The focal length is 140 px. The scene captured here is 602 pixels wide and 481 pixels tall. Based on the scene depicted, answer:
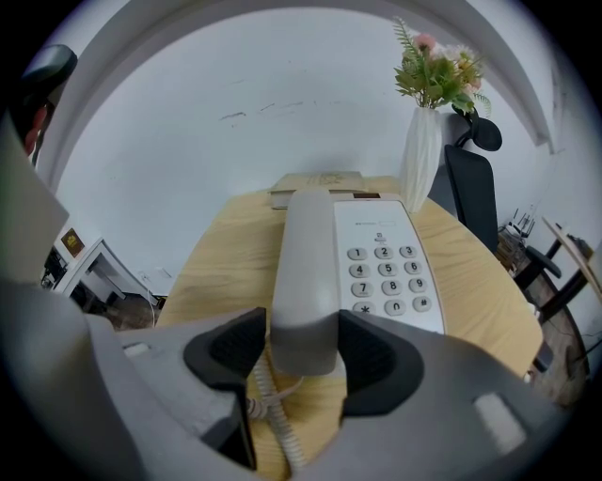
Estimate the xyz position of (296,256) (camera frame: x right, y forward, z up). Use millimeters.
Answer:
(-4, 111, -13)

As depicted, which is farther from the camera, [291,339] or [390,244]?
[390,244]

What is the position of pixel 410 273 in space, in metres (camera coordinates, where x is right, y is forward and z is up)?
(0.111, 0.122, -0.035)

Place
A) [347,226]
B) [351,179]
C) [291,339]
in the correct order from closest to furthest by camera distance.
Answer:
[291,339] → [347,226] → [351,179]

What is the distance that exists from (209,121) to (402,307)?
600 millimetres

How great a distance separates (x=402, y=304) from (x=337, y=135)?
1.554 feet

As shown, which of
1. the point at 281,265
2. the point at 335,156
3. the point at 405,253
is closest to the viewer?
the point at 281,265

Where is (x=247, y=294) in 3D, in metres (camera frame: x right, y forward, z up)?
(-0.073, 0.180, -0.075)

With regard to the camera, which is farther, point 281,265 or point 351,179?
point 351,179

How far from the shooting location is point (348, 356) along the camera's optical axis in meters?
0.07

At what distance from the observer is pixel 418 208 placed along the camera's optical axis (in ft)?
0.85

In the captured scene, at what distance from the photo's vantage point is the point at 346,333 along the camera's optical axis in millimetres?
76

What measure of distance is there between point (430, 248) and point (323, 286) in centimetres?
22.3

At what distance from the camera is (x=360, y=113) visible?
0.33m

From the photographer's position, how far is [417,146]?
186 millimetres

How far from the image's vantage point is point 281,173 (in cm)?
44.6

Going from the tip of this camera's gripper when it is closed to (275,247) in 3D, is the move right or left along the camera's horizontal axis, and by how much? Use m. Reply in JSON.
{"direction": "left", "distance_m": 0.039}

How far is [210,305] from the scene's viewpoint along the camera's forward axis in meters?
0.17

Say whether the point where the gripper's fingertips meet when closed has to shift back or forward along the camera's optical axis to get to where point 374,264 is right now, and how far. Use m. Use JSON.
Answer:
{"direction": "forward", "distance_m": 0.028}

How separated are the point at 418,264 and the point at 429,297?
3.6 centimetres

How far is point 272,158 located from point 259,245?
1.032 ft

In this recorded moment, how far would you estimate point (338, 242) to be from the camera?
0.516 feet

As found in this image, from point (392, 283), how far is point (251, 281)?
0.587 feet

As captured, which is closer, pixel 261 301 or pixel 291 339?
pixel 291 339

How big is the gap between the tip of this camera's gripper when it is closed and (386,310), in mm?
84

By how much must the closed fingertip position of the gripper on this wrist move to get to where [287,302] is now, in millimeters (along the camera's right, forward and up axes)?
(-3, -11, 8)

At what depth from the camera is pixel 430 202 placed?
0.996 feet
